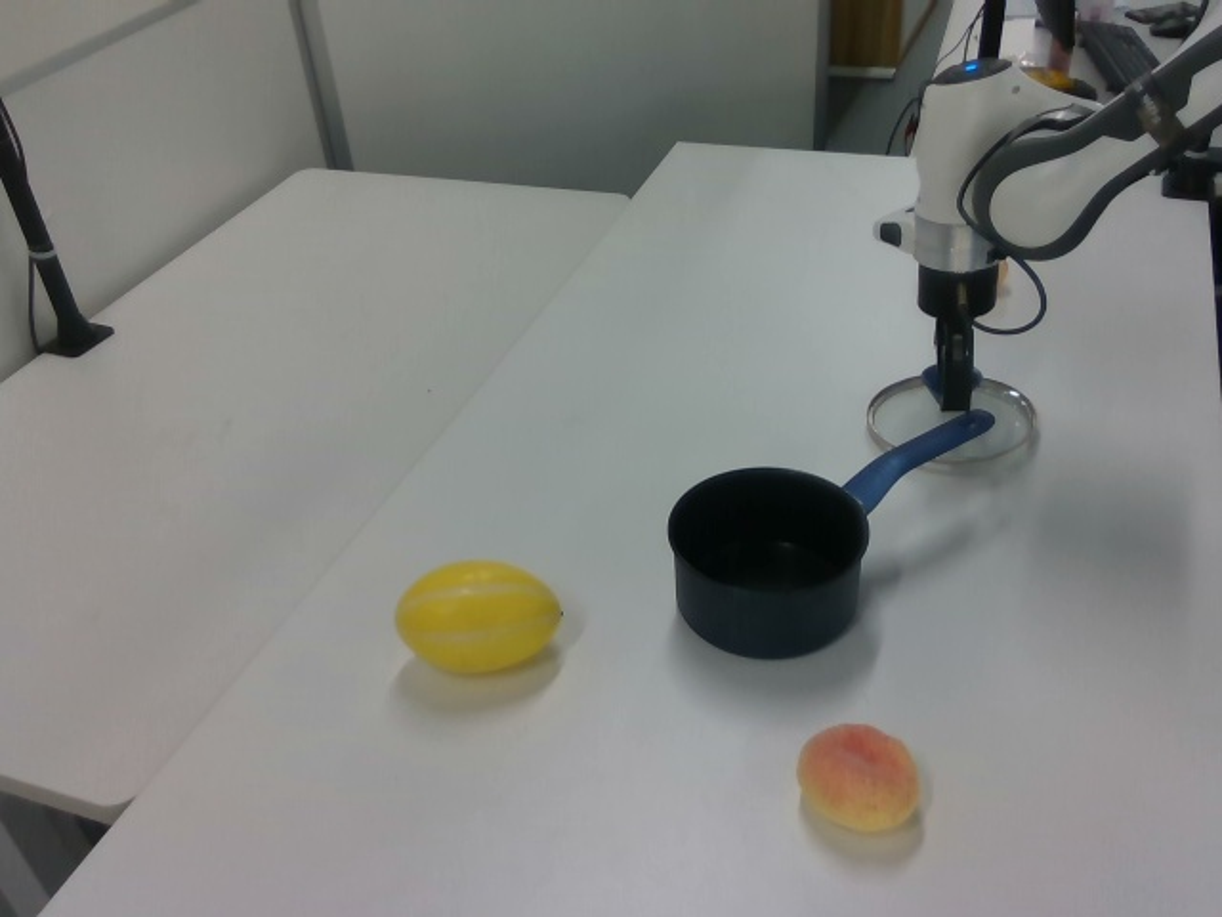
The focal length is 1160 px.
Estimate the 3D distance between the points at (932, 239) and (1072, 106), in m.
0.163
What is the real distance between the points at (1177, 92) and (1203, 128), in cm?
3.5
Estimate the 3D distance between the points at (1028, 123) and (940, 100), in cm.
7.8
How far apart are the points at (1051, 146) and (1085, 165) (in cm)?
3.1
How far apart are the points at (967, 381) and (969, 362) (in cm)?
2.5
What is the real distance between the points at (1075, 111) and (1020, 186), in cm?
11.9
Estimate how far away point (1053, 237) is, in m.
0.945
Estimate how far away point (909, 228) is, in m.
1.117
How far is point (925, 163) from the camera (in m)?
1.061
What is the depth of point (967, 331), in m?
1.133
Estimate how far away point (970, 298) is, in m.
1.114
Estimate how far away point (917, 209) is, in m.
1.100
